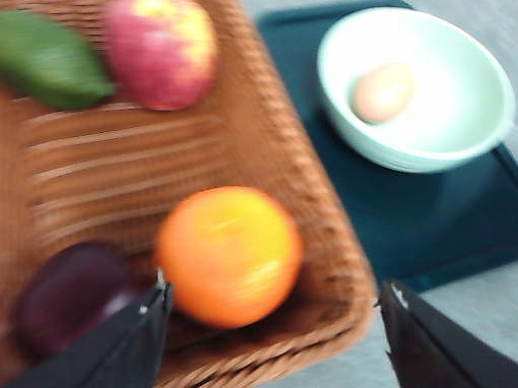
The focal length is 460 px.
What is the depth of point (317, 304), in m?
0.262
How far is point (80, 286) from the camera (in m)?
0.213
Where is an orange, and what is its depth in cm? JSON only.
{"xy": [229, 251], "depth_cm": 23.1}
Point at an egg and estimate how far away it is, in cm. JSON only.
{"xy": [384, 90], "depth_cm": 35.6}
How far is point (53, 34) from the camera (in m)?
0.294
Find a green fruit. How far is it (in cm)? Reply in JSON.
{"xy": [41, 57], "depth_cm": 28.8}
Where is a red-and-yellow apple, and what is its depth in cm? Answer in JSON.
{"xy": [160, 37], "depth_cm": 28.6}
